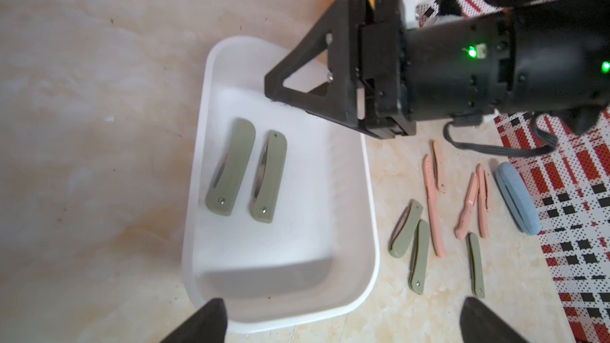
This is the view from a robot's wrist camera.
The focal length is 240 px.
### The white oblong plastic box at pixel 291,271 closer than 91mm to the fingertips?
nope

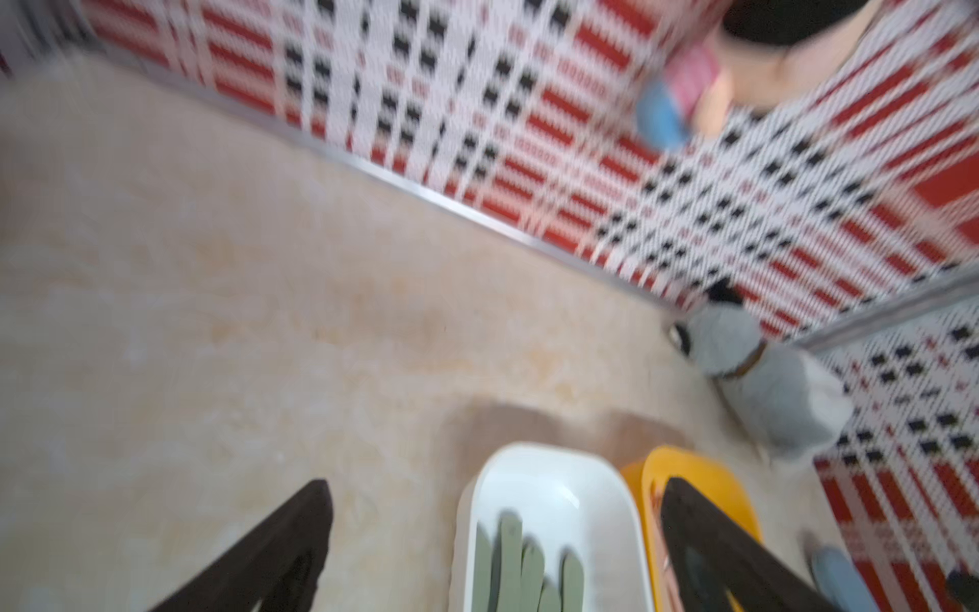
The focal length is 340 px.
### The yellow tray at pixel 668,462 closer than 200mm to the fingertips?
nope

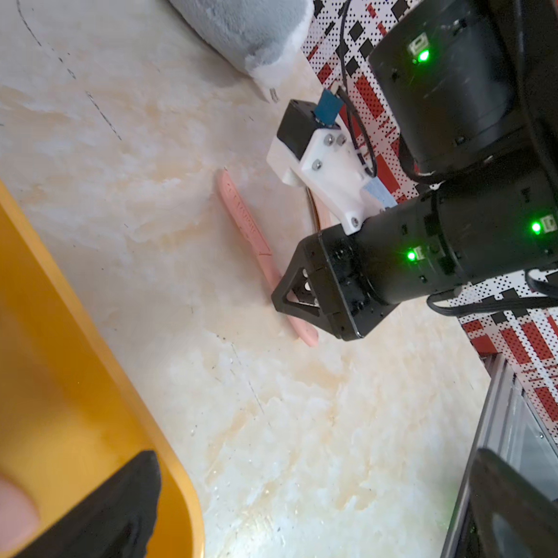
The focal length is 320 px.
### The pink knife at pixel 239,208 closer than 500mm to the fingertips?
yep

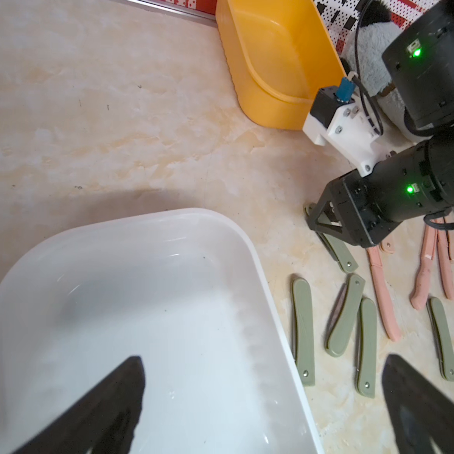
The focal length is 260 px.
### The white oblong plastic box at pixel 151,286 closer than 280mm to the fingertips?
yep

